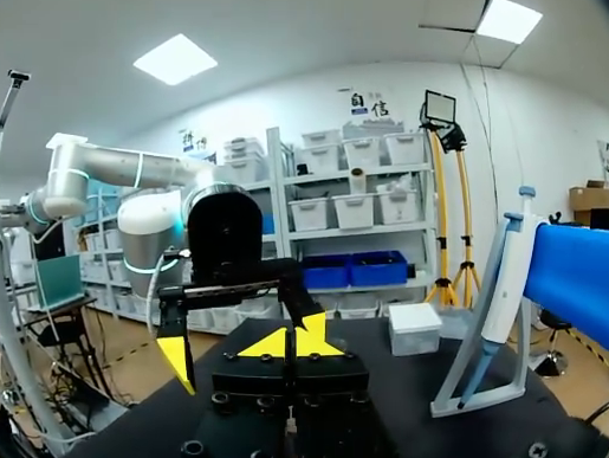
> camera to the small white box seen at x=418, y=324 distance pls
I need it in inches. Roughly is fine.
17
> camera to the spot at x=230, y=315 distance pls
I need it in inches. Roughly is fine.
79
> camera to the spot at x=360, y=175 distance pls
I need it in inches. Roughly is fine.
62
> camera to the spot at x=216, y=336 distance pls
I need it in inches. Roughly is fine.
85
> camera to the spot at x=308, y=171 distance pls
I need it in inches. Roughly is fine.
81
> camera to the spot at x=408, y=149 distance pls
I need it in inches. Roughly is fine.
65
